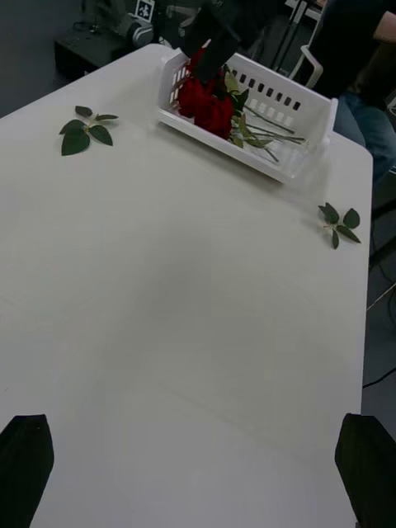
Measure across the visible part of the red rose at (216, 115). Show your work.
Actual size ≈ 7.7 cm
Opposite edges: (196, 112), (231, 118)
Size in pixels = sqrt((231 - 196)^2 + (118 - 112)^2) = 36 px
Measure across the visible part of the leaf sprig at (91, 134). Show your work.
Actual size ≈ 9.0 cm
Opposite edges: (62, 128), (111, 138)
Size in pixels = sqrt((111 - 62)^2 + (138 - 128)^2) = 50 px
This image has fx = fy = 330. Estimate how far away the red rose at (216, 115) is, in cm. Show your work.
Depth = focal length * actual size / size in pixels = 330 * 7.7 / 36 = 70.6 cm
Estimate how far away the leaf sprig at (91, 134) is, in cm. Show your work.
Depth = focal length * actual size / size in pixels = 330 * 9.0 / 50 = 59.4 cm
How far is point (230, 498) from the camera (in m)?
0.335
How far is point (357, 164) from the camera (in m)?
0.868
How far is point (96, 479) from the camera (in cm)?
31.3
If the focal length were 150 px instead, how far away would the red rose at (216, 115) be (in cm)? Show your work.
Depth = focal length * actual size / size in pixels = 150 * 7.7 / 36 = 32.1 cm
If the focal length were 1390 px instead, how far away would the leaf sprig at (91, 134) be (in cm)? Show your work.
Depth = focal length * actual size / size in pixels = 1390 * 9.0 / 50 = 250.2 cm
